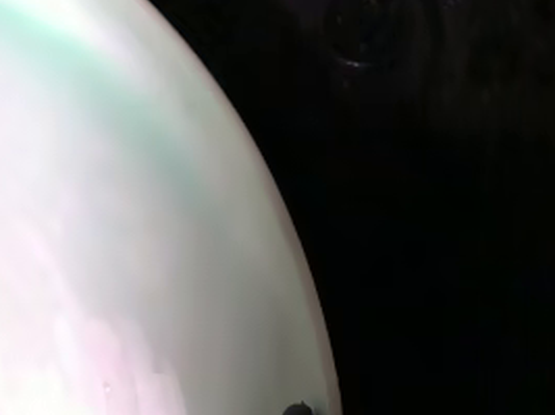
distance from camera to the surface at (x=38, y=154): 11.4 cm
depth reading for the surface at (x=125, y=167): 11.1 cm
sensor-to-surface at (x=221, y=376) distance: 10.9 cm
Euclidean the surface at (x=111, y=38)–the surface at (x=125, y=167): 2.1 cm
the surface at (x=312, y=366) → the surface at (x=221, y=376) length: 1.6 cm
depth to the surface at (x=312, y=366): 10.2 cm
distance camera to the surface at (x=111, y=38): 11.1 cm
